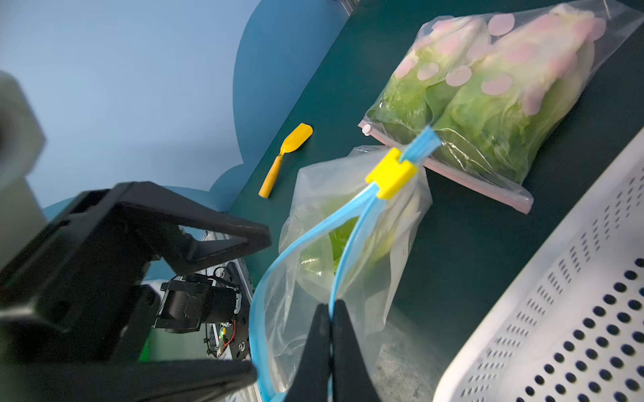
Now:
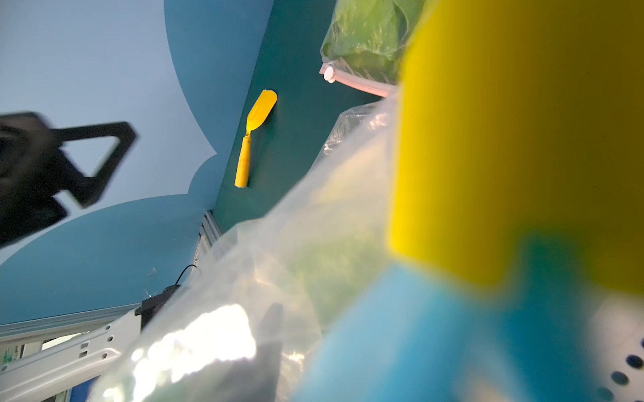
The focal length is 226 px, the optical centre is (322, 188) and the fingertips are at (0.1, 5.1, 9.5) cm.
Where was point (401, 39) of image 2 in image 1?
[427, 125]
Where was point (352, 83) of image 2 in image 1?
[382, 140]
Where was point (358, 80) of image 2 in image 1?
[387, 139]
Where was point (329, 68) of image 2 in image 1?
[367, 125]
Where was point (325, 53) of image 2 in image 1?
[368, 115]
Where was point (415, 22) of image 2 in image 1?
[438, 118]
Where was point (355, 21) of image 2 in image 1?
[397, 104]
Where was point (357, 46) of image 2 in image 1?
[395, 119]
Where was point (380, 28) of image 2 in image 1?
[414, 114]
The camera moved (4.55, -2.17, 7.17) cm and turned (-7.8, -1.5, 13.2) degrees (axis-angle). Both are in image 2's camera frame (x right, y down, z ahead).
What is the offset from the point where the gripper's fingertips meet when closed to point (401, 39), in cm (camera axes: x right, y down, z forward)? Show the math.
In image 1: (427, 125)
Lens distortion: small, but non-square pixels can throw off triangulation
Depth: about 18.0 cm
Right of the camera: about 6.3 cm
Down from the camera: about -11.1 cm
Offset = (right, down, depth) - fingertips = (6.3, -11.1, 18.0) - (0.1, 5.1, 9.5) = (6.2, -16.2, 8.5) cm
Would the fingertips close on that exact spot? no
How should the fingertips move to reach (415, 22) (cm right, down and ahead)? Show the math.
In image 1: (438, 118)
Lens distortion: small, but non-square pixels can throw off triangulation
Depth: about 17.1 cm
Right of the camera: about 7.0 cm
Down from the camera: about -11.8 cm
Offset = (right, down, depth) - fingertips = (7.0, -11.8, 17.1) - (0.1, 5.1, 9.5) = (6.9, -16.9, 7.6) cm
Would the fingertips close on that exact spot? no
